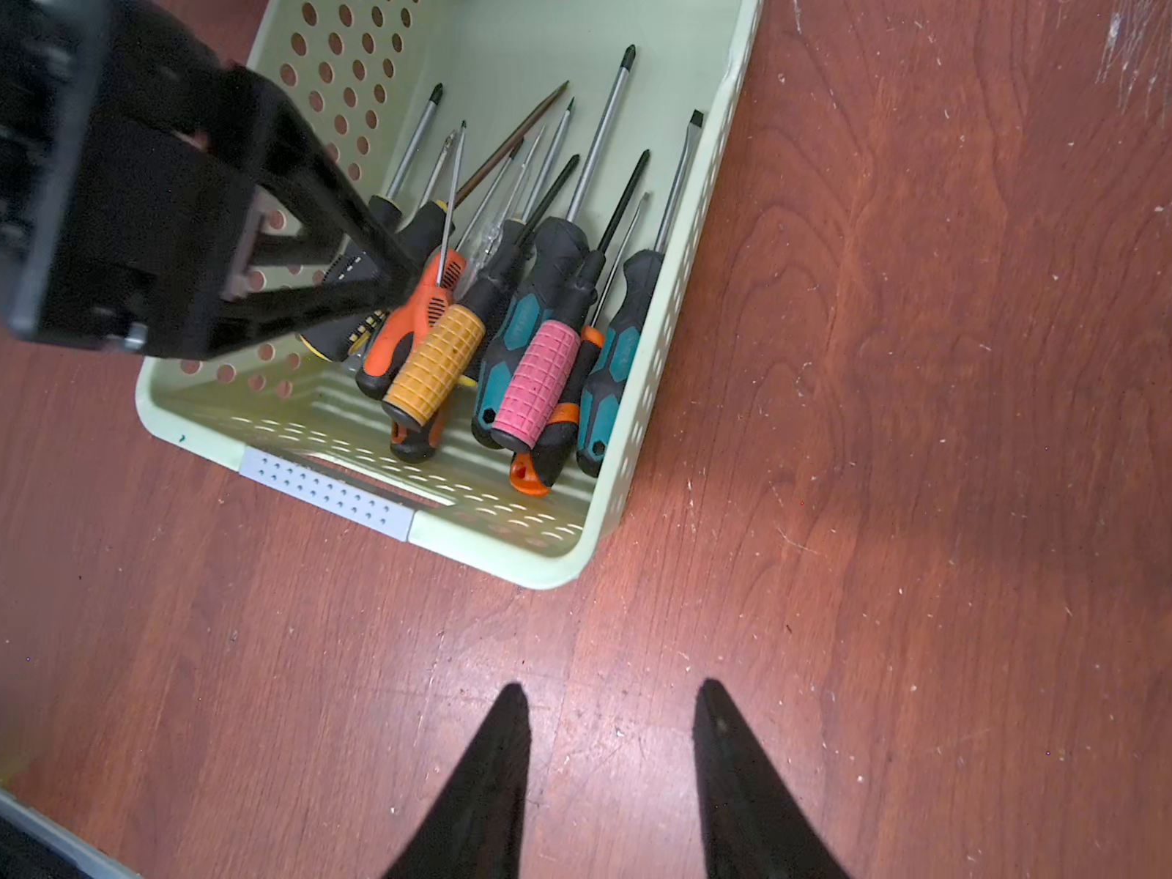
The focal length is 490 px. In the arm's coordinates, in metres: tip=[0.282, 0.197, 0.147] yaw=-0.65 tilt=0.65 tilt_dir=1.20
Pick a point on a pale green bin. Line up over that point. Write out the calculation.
Pale green bin: at (546, 570)
Going straight down, the gripper lands at: (686, 603)
Offset right in the picture ≈ -0.038 m
Offset up in the picture ≈ 0.020 m
Picture right, in the arm's axes = (cos(yaw), sin(yaw)) = (cos(-0.65), sin(-0.65)) = (0.796, -0.605)
Picture up, in the arm's axes = (-sin(yaw), cos(yaw)) = (0.605, 0.796)
Move = offset right × picture right + offset up × picture up = -0.038 × (0.796, -0.605) + 0.020 × (0.605, 0.796) = (-0.018, 0.039) m
Goal = tip + move = (0.282, 0.197) + (-0.018, 0.039) = (0.264, 0.236) m
Distance to move = √((-0.018)² + 0.039²) = 0.043 m
Already lined up (within 0.02 m)? 0.043 ≥ 0.02, so no
